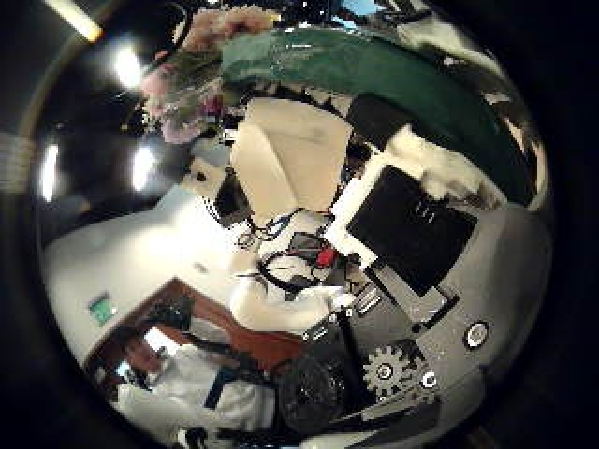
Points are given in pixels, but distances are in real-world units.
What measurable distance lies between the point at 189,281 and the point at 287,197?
6.318 feet

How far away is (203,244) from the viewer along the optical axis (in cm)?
175.4

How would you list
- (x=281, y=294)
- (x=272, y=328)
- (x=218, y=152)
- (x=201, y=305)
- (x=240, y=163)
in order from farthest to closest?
(x=218, y=152) → (x=281, y=294) → (x=201, y=305) → (x=272, y=328) → (x=240, y=163)

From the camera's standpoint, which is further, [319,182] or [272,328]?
[272,328]

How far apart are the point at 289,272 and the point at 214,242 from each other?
46.78 inches

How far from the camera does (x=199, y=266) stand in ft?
5.04

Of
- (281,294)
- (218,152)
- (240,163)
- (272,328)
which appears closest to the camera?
(240,163)

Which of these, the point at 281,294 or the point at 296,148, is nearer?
the point at 296,148

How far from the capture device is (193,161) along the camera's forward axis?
0.10 m

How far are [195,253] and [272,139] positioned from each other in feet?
6.84

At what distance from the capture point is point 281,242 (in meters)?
2.37

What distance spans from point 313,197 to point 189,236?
226.2cm

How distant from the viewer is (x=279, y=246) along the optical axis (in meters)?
2.31

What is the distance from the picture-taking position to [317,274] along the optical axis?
2.14 m

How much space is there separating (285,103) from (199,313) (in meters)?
1.64

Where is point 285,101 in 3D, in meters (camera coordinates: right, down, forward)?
(-0.008, -0.099, 0.094)

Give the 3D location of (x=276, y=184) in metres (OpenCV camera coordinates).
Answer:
(-0.016, -0.031, 0.116)

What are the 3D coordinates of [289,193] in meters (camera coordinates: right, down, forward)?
(-0.005, -0.023, 0.118)

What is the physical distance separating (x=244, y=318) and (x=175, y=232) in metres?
2.17

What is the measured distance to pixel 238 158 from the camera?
0.338ft

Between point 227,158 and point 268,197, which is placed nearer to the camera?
point 268,197

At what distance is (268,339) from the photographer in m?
1.10

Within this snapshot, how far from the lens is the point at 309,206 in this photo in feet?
0.42
